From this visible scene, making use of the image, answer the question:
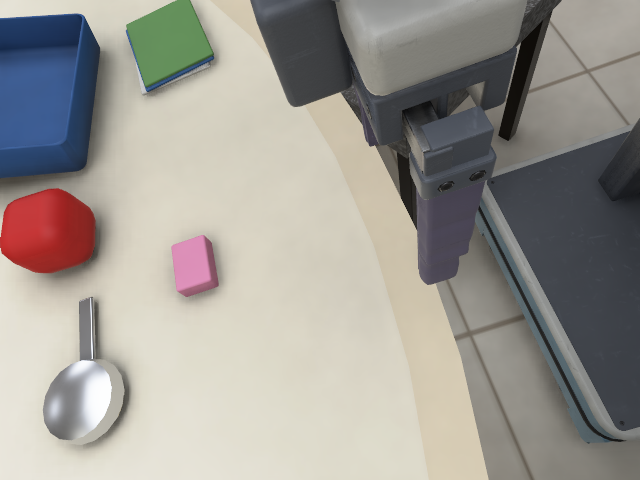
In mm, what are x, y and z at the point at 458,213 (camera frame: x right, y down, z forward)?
(47, -9, 151)

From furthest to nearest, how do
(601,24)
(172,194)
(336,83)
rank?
(601,24), (172,194), (336,83)

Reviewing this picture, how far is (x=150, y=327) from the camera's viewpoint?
0.362 meters

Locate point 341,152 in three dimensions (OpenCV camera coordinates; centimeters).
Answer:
(1.9, -7.8, 39.6)

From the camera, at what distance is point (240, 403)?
0.322 metres

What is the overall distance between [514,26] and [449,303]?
104.3 cm

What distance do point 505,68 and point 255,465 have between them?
0.287 meters

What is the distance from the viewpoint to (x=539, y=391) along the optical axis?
973 millimetres

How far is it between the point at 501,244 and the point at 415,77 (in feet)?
2.992

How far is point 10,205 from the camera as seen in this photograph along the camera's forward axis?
37.2 centimetres

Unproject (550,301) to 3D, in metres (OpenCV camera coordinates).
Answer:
(0.431, 0.115, 0.834)

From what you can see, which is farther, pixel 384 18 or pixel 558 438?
pixel 558 438

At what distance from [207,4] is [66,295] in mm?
358

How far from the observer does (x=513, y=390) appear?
3.229 ft

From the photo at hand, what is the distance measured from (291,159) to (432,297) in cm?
17.4

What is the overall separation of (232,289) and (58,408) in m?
0.149

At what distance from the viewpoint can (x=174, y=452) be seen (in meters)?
0.318

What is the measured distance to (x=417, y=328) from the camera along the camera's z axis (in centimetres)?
32.0

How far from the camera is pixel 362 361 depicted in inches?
12.47

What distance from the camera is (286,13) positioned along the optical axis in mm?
114

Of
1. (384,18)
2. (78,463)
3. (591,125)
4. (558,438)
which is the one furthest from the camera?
(591,125)

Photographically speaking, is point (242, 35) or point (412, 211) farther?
point (412, 211)

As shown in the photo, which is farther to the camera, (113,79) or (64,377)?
(113,79)
